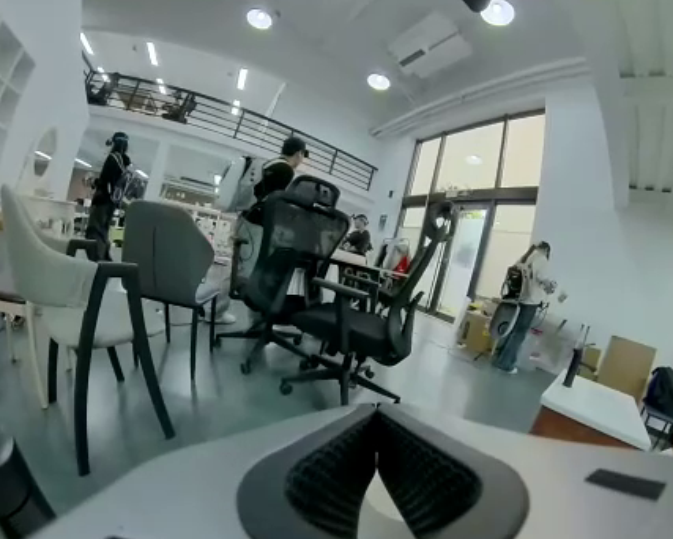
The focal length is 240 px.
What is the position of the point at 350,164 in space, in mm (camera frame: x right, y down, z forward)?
(323, -2744, 5974)

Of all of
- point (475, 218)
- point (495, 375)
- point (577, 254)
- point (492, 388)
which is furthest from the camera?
point (475, 218)

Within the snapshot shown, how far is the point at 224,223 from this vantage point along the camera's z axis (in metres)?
6.202

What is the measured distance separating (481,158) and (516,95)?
135.7 cm

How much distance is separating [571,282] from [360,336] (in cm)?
294.4

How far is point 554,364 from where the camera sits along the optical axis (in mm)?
1953

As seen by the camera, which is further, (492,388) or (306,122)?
(306,122)

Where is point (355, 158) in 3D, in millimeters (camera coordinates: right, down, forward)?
(441, -2921, 5953)

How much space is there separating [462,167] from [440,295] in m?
2.672

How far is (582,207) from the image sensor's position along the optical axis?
6.781 ft

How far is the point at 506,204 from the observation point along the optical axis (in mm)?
3398

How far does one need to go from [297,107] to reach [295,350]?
608.1 centimetres

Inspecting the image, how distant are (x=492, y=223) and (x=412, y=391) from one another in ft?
11.647

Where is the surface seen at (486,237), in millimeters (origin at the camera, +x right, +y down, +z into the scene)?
(2601, -603, 3659)

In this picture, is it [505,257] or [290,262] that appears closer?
[290,262]

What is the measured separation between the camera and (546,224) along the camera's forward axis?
8.158ft

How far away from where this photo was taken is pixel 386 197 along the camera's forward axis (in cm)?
572.5

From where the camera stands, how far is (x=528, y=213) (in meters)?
3.041

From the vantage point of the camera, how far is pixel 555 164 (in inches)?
95.42

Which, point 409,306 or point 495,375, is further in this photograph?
point 495,375

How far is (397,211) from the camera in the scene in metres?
5.383

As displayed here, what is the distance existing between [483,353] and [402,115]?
17.217 feet

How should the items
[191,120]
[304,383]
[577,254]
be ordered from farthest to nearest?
[191,120]
[577,254]
[304,383]
